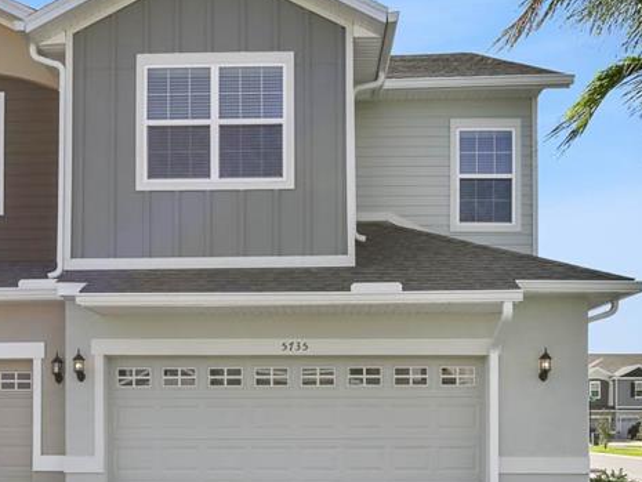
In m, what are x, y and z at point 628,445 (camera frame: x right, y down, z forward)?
(19.58, 12.99, 54.50)

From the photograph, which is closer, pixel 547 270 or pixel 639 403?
pixel 547 270

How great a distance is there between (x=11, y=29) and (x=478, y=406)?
903cm

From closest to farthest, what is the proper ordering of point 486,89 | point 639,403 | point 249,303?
point 249,303, point 486,89, point 639,403

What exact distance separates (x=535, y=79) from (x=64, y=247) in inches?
305

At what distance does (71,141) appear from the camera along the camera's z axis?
12.5 m

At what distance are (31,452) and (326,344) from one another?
4538 millimetres

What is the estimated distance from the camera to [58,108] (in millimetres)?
13675

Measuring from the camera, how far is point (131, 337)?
1187 centimetres

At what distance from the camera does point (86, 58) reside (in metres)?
12.7

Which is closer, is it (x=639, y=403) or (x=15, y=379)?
(x=15, y=379)

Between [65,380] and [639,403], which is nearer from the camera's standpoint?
[65,380]

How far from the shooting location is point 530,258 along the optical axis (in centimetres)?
1250

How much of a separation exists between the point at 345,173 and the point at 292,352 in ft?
8.54

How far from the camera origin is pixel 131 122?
12497 millimetres

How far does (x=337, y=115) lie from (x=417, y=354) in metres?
3.50

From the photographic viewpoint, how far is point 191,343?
11.9 metres

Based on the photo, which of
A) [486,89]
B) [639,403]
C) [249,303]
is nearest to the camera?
[249,303]

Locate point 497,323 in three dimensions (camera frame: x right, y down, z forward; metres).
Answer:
(2.40, 1.13, 11.79)

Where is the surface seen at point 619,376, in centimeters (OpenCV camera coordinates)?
(2225, 1010, 6432)

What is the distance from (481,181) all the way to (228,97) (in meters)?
4.58

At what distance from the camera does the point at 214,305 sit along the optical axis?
1118 centimetres

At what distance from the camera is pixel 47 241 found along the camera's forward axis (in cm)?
1365
